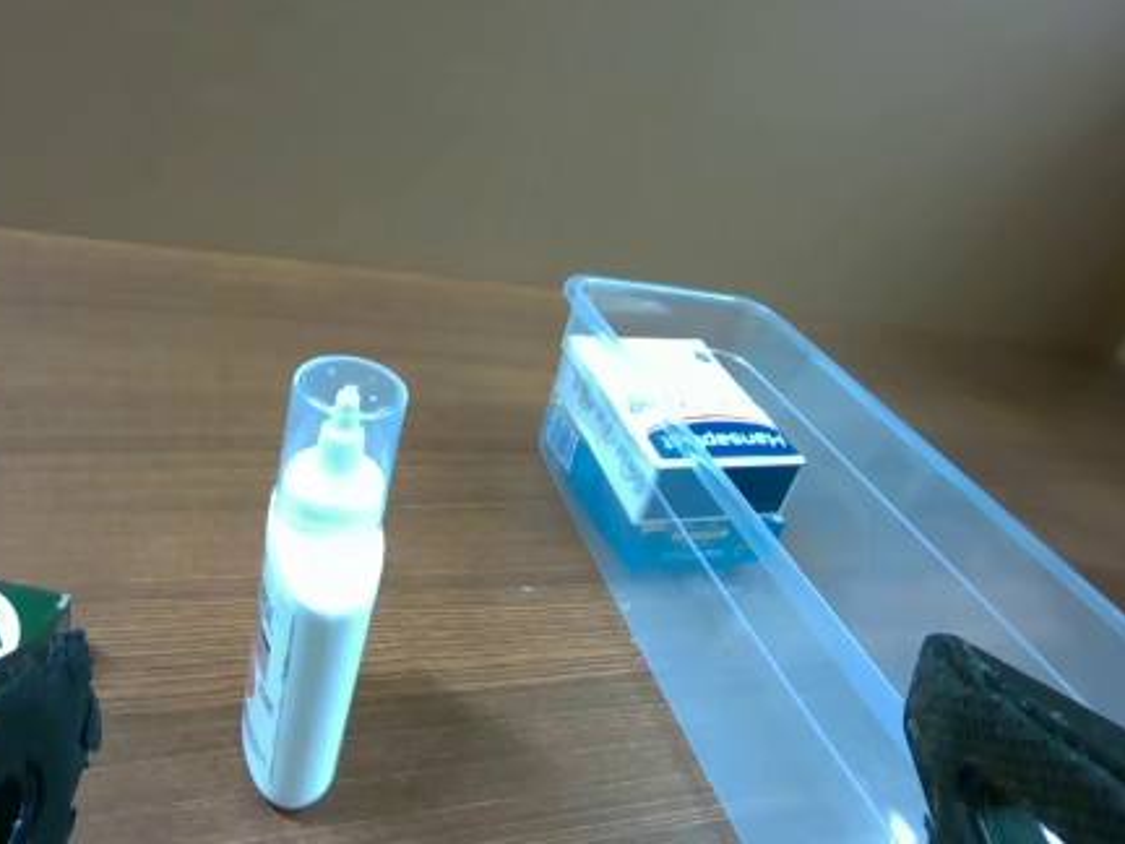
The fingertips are 18.0 centimeters off the table.
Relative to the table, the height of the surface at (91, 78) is 10.4 centimeters.
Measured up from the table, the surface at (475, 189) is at 7.2 centimeters.
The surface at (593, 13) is 20.8 centimeters above the table.
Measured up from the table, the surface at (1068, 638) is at 8.0 centimeters.
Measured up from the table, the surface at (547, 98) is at 14.7 centimeters.
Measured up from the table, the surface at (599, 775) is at 0.0 centimeters.
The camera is 25.4 centimeters above the table.
